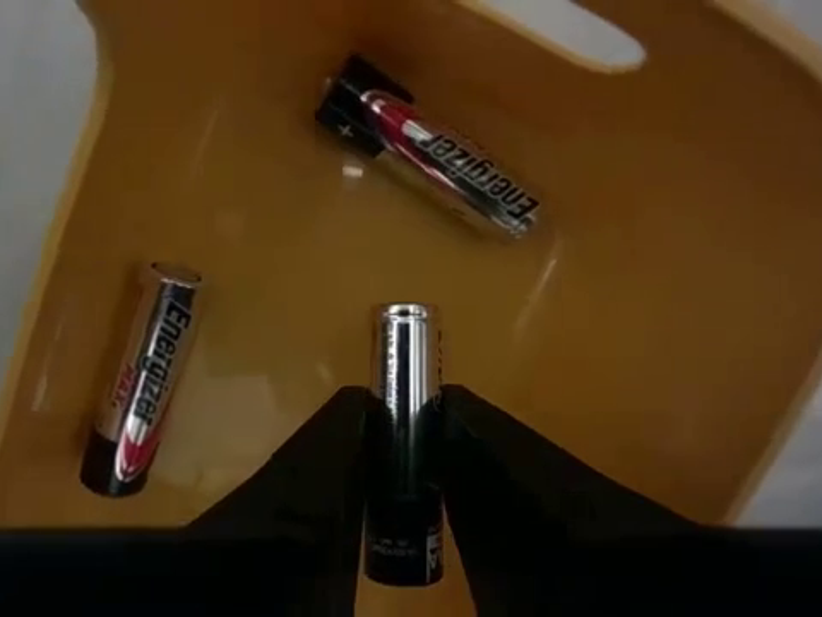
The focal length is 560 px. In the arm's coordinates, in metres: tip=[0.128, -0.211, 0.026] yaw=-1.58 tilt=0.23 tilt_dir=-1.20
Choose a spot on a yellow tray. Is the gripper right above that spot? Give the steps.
Yellow tray: at (754, 293)
Going straight down, the gripper lands at: (397, 410)
Gap right in the picture ~ 0.051 m
Gap up in the picture ~ 0.027 m
Picture right, in the arm's axes = (cos(yaw), sin(yaw)) = (cos(-1.58), sin(-1.58)) = (-0.009, -1.000)
Picture up, in the arm's axes = (-sin(yaw), cos(yaw)) = (1.000, -0.009)
Move = gap right * picture right + gap up * picture up = 0.051 * (-0.009, -1.000) + 0.027 * (1.000, -0.009) = (0.027, -0.051) m
Target = tip + move = (0.128, -0.211) + (0.027, -0.051) = (0.155, -0.262) m
Length of the move = sqrt(0.027**2 + (-0.051)**2) = 0.058 m
Lined up (within 0.02 m)? 0.058 >= 0.02, so no
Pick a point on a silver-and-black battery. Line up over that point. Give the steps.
Silver-and-black battery: at (405, 371)
Going straight down, the gripper lands at: (397, 410)
Gap right in the picture ~ -0.003 m
Gap up in the picture ~ 0.013 m
Picture right, in the arm's axes = (cos(yaw), sin(yaw)) = (cos(-1.58), sin(-1.58)) = (-0.009, -1.000)
Picture up, in the arm's axes = (-sin(yaw), cos(yaw)) = (1.000, -0.009)
Move = gap right * picture right + gap up * picture up = -0.003 * (-0.009, -1.000) + 0.013 * (1.000, -0.009) = (0.013, 0.003) m
Target = tip + move = (0.128, -0.211) + (0.013, 0.003) = (0.141, -0.208) m
Length of the move = sqrt(0.013**2 + 0.003**2) = 0.013 m
Lined up before moving (within 0.02 m)? 0.013 < 0.02, so yes
